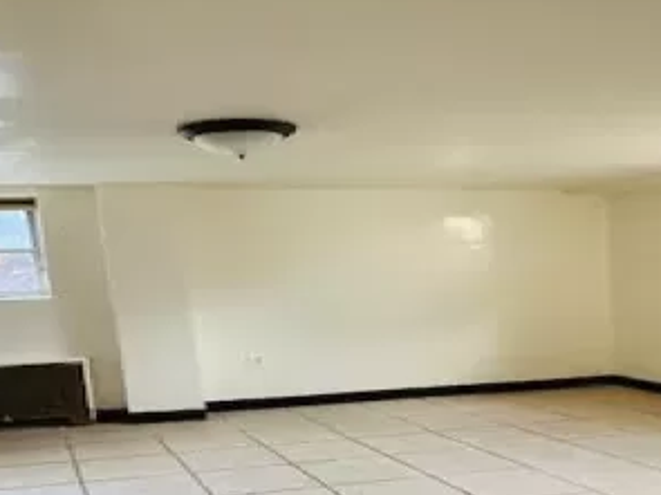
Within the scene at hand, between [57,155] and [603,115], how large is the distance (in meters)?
2.69

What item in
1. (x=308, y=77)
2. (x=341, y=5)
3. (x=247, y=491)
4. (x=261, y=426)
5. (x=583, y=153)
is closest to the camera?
(x=341, y=5)

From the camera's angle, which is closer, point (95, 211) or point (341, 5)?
point (341, 5)

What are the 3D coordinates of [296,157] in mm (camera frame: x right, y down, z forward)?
(-198, -497, 4664)

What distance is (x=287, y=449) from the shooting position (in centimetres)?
506

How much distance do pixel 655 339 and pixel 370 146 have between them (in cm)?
381

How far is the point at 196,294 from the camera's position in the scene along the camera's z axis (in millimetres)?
6271

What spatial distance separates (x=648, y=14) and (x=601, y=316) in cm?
559

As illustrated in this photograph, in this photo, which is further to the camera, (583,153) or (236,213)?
(236,213)

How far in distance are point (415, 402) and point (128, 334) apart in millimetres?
2367

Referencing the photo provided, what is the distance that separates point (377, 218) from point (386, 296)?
2.12 feet

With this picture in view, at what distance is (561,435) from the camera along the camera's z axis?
528 centimetres

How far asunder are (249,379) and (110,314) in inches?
47.2

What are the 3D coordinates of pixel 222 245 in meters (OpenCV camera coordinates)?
(-0.84, -0.01, 6.33)

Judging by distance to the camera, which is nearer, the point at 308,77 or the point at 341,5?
the point at 341,5

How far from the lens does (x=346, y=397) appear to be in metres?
6.64

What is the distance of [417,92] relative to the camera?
303 cm

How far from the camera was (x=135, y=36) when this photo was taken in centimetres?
218

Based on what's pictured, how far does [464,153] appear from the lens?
4.72 metres

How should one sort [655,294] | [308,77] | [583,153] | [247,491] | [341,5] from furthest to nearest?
[655,294]
[583,153]
[247,491]
[308,77]
[341,5]

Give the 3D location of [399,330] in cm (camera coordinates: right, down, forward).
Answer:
(56, 70, 678)

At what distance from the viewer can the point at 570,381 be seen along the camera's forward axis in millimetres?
7322

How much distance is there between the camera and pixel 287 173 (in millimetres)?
5509
